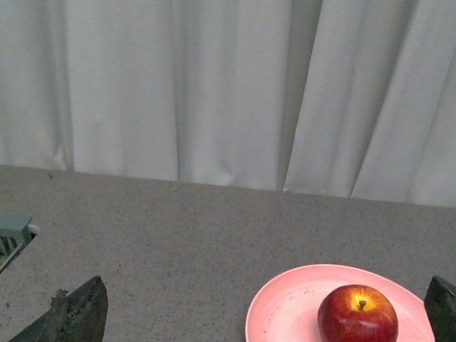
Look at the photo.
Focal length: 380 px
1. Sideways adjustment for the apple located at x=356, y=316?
11.5 centimetres right
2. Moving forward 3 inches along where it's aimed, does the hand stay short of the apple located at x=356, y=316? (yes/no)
yes
